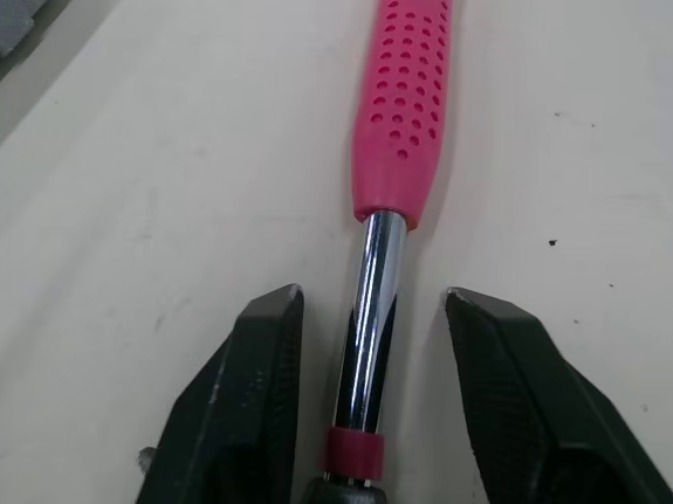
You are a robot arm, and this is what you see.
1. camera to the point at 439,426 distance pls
0.089 m
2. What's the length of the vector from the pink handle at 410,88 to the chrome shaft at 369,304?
0.059 m
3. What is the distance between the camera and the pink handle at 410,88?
0.121 m
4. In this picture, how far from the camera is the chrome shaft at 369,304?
0.101 m
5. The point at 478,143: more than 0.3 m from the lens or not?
no
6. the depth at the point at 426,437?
0.088 m
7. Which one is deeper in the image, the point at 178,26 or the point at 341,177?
the point at 178,26
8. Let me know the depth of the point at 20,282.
0.107 m
